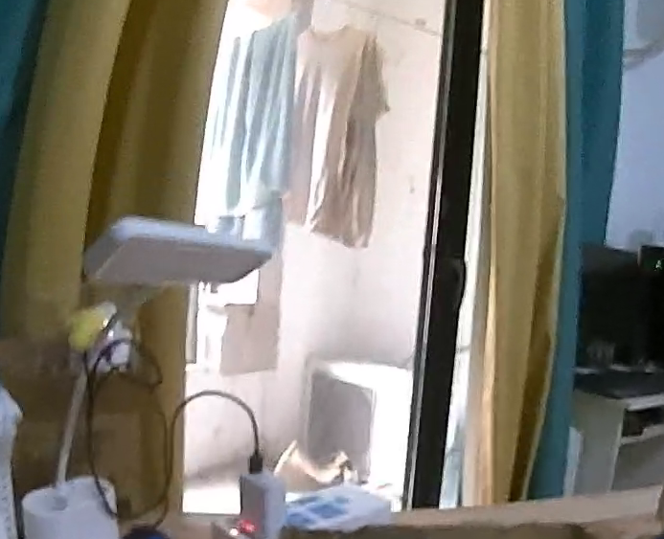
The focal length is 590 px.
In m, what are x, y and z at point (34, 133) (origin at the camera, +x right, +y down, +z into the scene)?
(-0.337, -0.165, 0.597)

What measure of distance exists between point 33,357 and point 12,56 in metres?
0.374

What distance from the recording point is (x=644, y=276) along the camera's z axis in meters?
1.860

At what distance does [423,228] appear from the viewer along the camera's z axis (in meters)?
1.510

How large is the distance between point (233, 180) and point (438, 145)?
0.692m

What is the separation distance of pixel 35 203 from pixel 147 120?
0.530 ft

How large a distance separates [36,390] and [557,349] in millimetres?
1083

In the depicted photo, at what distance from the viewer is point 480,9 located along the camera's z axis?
1.403m

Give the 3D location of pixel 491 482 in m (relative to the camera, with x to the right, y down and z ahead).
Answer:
(0.324, 0.435, 1.116)

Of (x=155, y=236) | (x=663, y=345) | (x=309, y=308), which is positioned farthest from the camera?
(x=309, y=308)

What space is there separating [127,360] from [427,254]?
1.012 metres

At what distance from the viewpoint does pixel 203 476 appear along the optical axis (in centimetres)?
258.2

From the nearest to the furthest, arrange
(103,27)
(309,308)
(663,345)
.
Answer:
(103,27) < (663,345) < (309,308)

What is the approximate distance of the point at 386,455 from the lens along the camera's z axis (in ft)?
7.972

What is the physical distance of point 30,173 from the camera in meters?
0.595

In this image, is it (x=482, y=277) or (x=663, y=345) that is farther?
(x=663, y=345)

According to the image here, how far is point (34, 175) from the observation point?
593mm

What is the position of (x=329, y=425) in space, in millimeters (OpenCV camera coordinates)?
(-19, 719, 2659)

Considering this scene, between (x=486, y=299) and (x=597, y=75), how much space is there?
40.73 inches

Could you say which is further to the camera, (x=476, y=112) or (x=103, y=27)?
(x=476, y=112)

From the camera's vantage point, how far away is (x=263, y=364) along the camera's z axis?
8.791 feet

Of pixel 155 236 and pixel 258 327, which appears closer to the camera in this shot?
pixel 155 236

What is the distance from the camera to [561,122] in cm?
120.9
